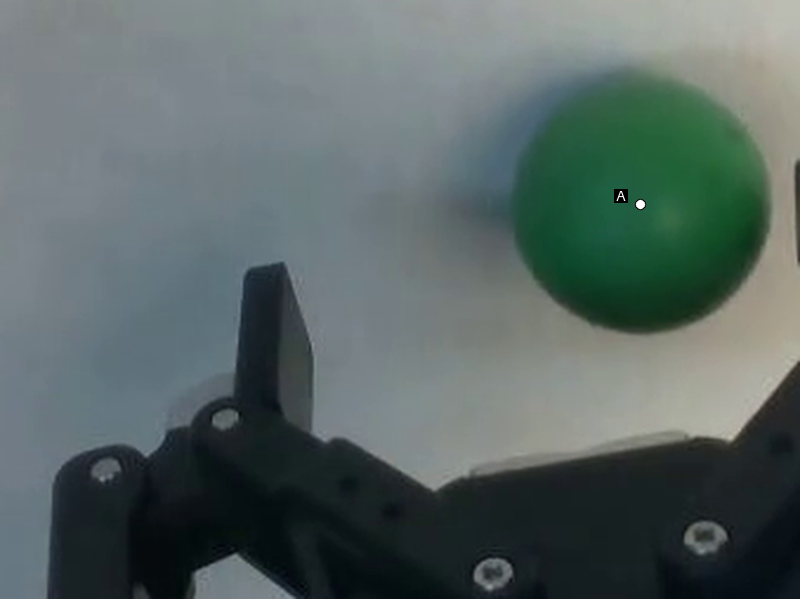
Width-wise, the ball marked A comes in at 0.044 m.
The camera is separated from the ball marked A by 0.226 m.
